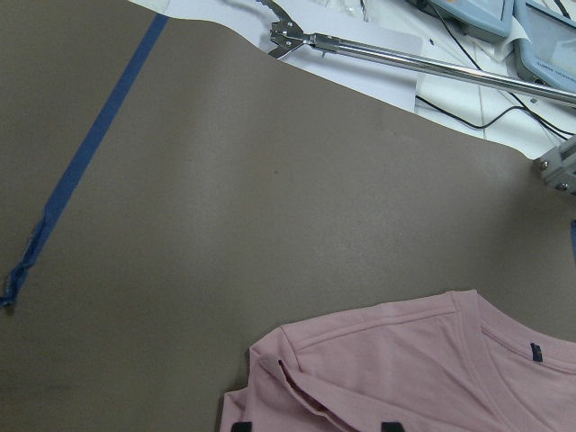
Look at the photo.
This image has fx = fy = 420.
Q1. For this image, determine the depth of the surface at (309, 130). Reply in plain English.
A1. Its depth is about 33.5 cm.

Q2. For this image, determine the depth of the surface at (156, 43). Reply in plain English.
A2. Its depth is about 32.6 cm.

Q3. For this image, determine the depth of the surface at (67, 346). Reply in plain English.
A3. Its depth is about 21.1 cm.

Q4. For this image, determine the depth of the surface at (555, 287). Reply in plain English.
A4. Its depth is about 34.0 cm.

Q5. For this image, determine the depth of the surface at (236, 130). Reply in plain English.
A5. Its depth is about 31.1 cm.

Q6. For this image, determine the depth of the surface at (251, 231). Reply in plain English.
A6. Its depth is about 27.6 cm.

